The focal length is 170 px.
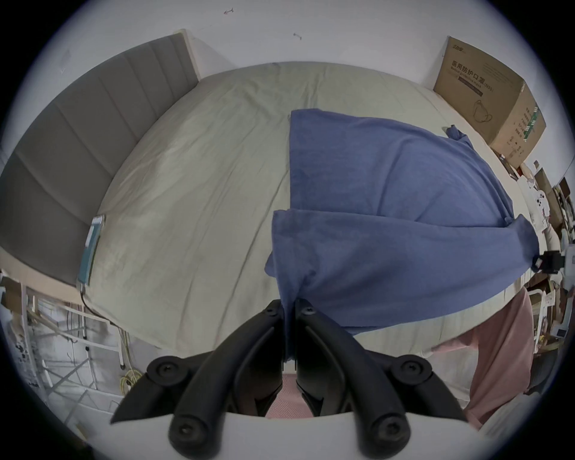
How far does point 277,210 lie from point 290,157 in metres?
0.108

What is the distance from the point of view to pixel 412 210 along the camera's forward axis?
193mm

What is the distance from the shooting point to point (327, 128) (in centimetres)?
28.3

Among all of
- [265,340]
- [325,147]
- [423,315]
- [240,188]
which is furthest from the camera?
[325,147]

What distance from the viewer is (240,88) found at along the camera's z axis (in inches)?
16.89

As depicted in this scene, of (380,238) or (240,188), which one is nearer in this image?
(380,238)

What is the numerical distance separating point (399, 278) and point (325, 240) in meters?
0.095

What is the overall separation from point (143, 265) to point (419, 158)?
1.623 ft

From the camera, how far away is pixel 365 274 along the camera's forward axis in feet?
0.519

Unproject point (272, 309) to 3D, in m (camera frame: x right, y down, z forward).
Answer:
(-0.009, 0.045, 0.091)

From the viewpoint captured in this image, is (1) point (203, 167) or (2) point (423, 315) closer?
(2) point (423, 315)

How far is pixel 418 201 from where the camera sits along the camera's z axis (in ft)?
0.652

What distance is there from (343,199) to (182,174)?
27.6cm

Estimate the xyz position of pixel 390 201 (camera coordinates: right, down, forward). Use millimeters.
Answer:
(142, -40, 205)

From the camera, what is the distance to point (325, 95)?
36.2 cm

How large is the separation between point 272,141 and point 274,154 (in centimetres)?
3.7

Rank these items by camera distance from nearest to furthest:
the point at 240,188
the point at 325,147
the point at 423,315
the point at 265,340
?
the point at 265,340 → the point at 423,315 → the point at 240,188 → the point at 325,147

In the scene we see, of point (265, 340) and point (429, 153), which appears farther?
point (429, 153)

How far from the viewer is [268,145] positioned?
272mm

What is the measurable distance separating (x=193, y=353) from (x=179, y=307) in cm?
5.9

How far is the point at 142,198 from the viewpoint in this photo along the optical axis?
248 millimetres

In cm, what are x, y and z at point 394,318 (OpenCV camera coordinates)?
(11.2, 9.2, 14.0)

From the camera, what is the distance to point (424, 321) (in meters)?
0.140
